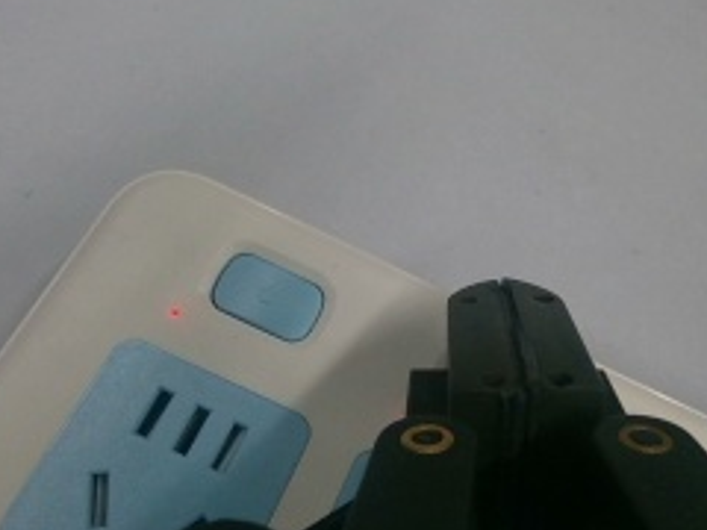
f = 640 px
Prompt: Which object has the greater depth, the power strip at pixel 39,428 or pixel 469,189? Answer in a sentence.
Response: The more distant is pixel 469,189.

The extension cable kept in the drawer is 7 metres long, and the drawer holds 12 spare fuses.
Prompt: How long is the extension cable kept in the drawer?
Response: The extension cable is 7 metres long.

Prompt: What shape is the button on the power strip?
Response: It is a rectangle with rounded corners.

Prompt: Please tell me the depth of pixel 39,384 as seen from the camera. Tell me briefly.
Response: Roughly 10.6 centimeters from the viewpoint.

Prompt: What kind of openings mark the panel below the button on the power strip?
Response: The panel has narrow, dark slots cut into it.

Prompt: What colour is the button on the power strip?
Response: The button is light blue.

Prompt: How far into the scene is the small red light at pixel 178,310, counting from the camera? Answer in a sentence.
Response: The depth is 11.2 centimeters.

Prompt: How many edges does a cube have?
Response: Twelve edges

